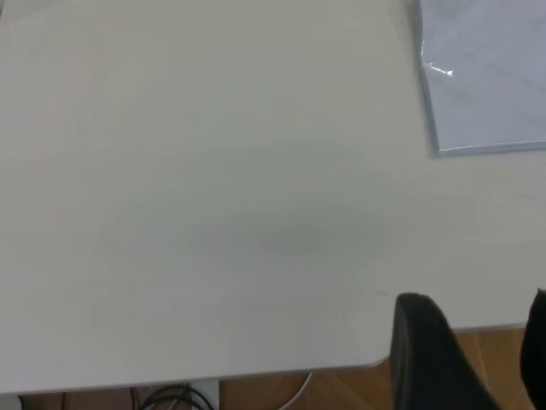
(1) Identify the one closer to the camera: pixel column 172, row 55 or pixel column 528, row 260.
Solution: pixel column 528, row 260
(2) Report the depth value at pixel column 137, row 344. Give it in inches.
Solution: 18.3 inches
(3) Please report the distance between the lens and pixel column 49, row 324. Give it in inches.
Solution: 18.7 inches
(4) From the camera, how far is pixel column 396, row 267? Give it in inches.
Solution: 19.1 inches
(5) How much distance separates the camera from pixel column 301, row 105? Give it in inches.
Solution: 22.3 inches
